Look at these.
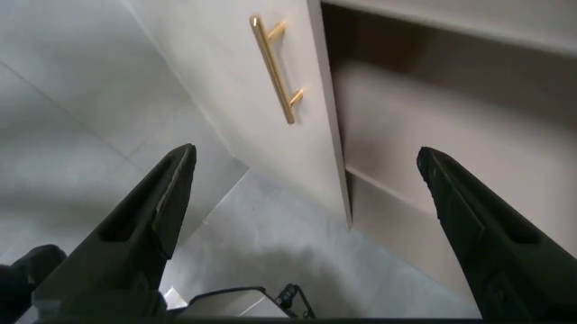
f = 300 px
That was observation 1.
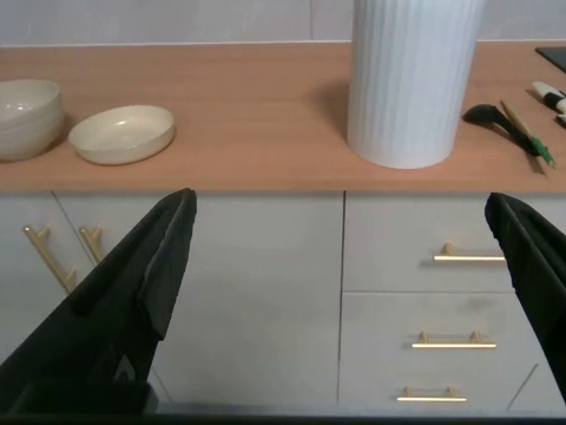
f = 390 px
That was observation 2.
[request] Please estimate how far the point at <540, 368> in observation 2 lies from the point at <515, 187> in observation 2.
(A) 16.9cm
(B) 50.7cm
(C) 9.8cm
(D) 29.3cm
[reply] (B)
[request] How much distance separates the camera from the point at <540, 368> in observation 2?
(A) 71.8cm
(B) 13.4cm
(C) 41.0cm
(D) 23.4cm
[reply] (A)
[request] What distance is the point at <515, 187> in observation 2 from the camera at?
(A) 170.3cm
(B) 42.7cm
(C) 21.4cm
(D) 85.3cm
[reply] (B)
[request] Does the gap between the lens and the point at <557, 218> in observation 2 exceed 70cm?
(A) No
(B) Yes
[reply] (A)
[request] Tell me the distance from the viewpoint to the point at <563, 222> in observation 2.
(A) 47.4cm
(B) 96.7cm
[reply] (A)
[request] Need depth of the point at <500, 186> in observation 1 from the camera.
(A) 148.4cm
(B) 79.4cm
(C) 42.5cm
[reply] (C)
